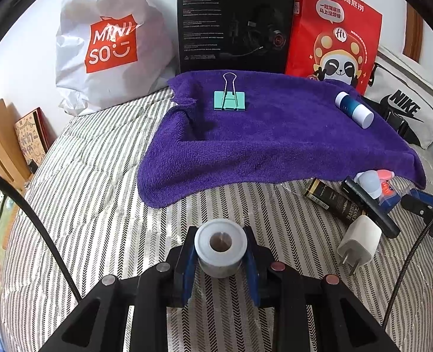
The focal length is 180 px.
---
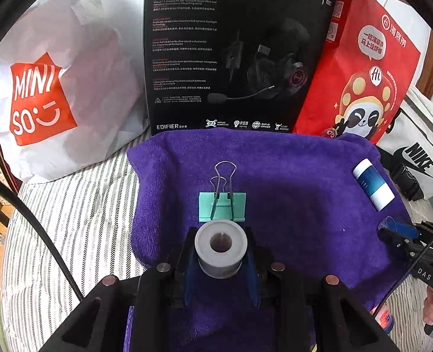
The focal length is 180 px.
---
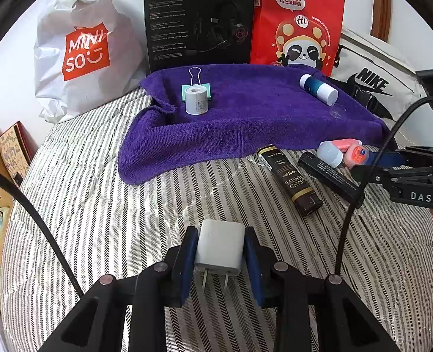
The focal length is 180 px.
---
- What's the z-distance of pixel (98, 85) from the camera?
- Pixel (98, 85) sits about 23.4 cm away.
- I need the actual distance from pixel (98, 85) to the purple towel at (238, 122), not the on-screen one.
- Just about 25.7 cm.
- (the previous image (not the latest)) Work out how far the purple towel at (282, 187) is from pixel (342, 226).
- Straight line: 8.7 cm.
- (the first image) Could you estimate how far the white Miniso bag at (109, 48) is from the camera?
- It's roughly 17.8 cm from the lens.
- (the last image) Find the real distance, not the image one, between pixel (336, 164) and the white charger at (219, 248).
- About 14.5 cm, straight-line.
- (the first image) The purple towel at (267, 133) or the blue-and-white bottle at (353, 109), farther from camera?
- The blue-and-white bottle sits farther back.
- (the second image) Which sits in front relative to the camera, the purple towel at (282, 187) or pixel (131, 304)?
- Pixel (131, 304), by the look of it.
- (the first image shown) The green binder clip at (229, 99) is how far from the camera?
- 22.9 cm from the camera.
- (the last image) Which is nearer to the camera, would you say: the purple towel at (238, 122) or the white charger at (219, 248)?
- The white charger is nearer the lens.
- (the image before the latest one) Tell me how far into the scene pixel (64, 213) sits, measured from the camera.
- Maybe 14.8 cm.
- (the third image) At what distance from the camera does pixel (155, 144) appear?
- 14.5 cm.
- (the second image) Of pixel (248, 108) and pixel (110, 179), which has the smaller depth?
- Pixel (110, 179), I think.
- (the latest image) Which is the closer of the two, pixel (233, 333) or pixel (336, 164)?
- Pixel (233, 333) is closer to the camera.
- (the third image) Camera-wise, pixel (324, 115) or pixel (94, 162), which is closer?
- The closer one is pixel (94, 162).
